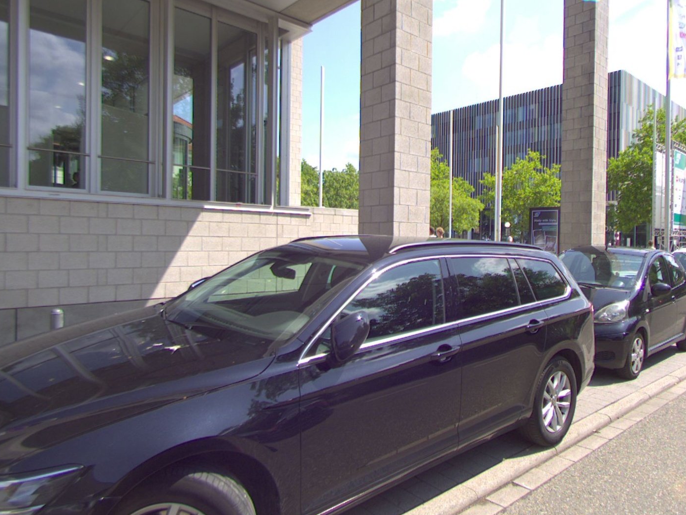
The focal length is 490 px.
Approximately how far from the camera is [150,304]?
10.5 feet

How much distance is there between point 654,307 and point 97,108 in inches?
289

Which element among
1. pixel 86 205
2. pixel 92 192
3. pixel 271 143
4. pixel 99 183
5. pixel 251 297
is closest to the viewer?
pixel 251 297

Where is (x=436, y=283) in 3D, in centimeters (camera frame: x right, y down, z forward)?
(58, 16, 303)

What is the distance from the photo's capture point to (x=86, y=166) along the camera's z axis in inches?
251

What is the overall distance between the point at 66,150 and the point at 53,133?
0.79 metres

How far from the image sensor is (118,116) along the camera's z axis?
7581 mm

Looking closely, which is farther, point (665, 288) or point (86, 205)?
point (86, 205)

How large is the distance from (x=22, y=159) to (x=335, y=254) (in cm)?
460

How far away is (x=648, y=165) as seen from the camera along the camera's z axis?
3543cm

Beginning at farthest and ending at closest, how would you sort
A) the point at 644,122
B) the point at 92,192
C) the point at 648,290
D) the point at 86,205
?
the point at 644,122, the point at 92,192, the point at 86,205, the point at 648,290

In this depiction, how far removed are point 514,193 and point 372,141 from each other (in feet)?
146

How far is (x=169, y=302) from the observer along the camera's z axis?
3.32m

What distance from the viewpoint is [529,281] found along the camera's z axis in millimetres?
3584

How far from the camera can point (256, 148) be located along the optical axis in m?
7.90

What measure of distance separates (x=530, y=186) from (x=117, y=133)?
148 ft

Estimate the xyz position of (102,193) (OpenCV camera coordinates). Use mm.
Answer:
(-2944, -755, 6190)

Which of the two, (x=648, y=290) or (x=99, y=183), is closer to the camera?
(x=648, y=290)

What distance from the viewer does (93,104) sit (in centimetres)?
647

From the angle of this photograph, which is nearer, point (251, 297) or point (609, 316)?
point (251, 297)

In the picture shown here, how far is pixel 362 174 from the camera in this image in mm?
6112

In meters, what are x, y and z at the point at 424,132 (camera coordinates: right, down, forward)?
(1.02, -1.49, 5.97)

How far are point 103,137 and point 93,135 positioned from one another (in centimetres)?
98
